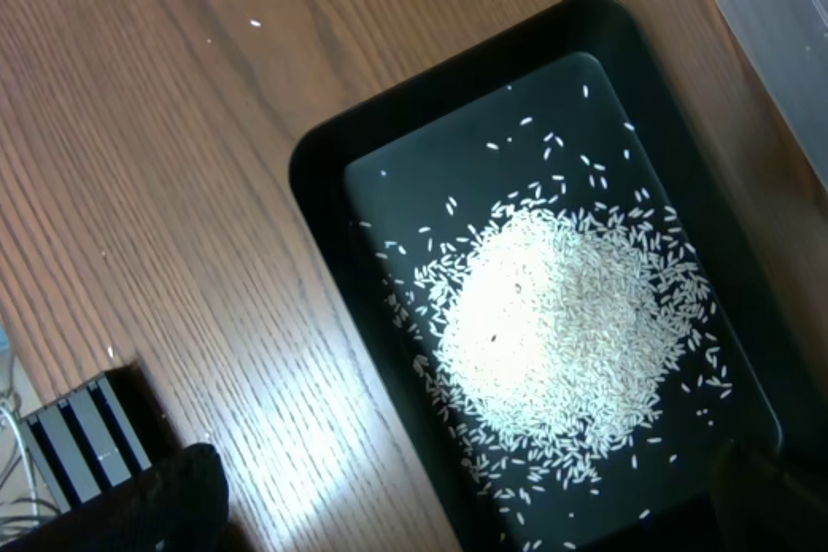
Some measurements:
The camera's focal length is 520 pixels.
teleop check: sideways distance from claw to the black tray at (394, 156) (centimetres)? Left by 3.9 centimetres
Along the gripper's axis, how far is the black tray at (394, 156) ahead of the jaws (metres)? ~0.219 metres
